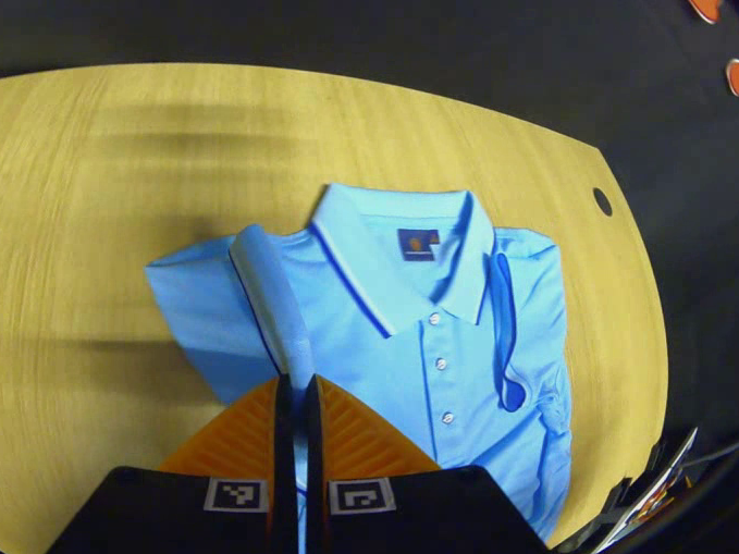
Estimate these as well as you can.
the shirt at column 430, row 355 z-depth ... 25 cm
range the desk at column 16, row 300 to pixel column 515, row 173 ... 50 cm
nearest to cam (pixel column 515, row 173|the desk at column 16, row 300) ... The desk at column 16, row 300
